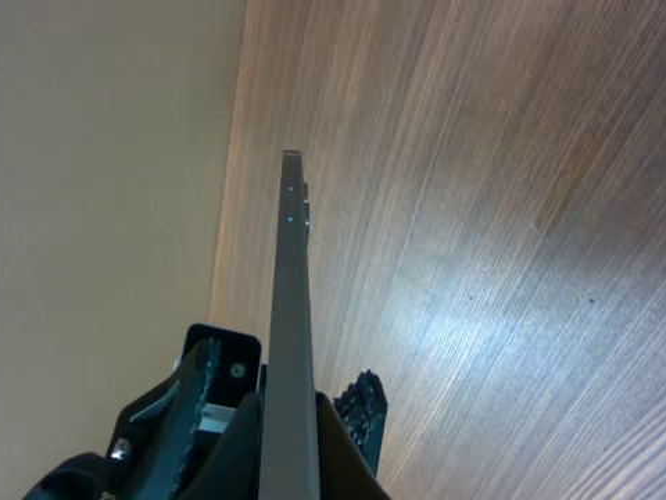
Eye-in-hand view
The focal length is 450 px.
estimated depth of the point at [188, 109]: 52 centimetres
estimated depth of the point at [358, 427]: 15 centimetres
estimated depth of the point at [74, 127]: 42 centimetres
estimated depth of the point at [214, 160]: 59 centimetres
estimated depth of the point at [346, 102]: 45 centimetres
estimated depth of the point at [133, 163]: 49 centimetres
